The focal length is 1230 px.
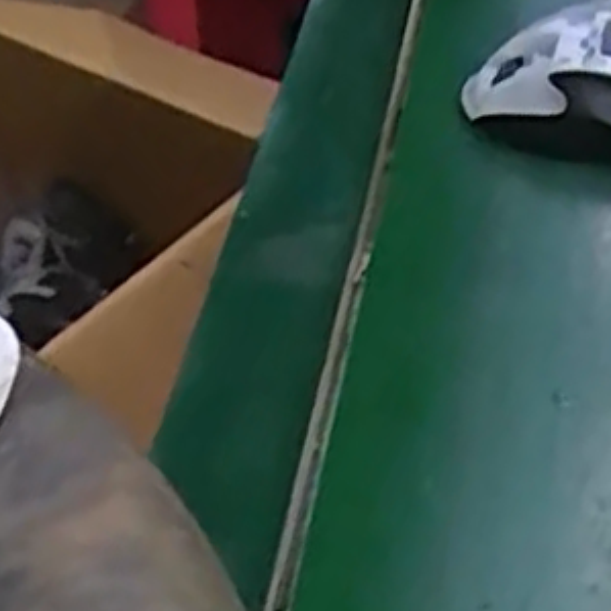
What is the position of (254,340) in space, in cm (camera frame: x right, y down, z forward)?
(-1.8, 1.3, 44.5)

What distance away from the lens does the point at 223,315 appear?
45.4 cm

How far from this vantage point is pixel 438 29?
1.949 ft

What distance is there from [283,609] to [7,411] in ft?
0.341

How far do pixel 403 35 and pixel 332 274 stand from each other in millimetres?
167

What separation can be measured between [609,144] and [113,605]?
30.7cm

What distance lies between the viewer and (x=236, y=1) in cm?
143.9

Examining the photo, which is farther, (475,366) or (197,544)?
(475,366)

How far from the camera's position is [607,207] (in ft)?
1.710

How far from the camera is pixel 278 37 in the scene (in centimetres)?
142.6

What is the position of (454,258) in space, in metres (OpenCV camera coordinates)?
(0.064, -0.020, 0.527)

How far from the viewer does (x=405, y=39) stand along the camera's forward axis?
0.591 m

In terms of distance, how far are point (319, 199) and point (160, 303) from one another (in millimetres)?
215

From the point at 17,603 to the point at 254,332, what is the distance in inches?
7.04

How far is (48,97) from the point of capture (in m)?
0.987

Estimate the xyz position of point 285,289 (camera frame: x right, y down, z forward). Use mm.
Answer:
(-7, -6, 462)

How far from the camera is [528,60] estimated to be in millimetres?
524

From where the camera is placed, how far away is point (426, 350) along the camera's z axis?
50.5cm

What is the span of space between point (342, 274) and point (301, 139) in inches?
2.97
